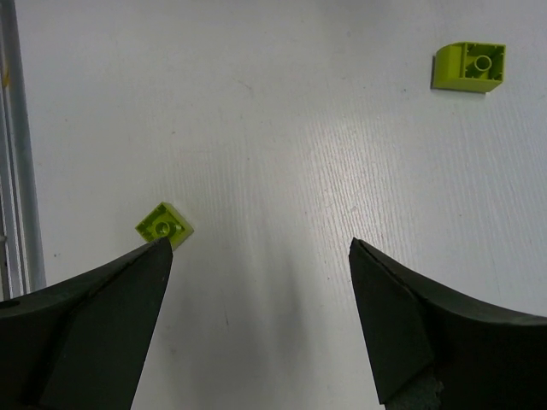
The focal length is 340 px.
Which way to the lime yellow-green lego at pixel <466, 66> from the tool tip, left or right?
Right.
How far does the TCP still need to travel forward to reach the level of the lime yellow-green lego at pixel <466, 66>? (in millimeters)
187 mm.
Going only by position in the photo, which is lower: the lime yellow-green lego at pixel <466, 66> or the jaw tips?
The jaw tips.
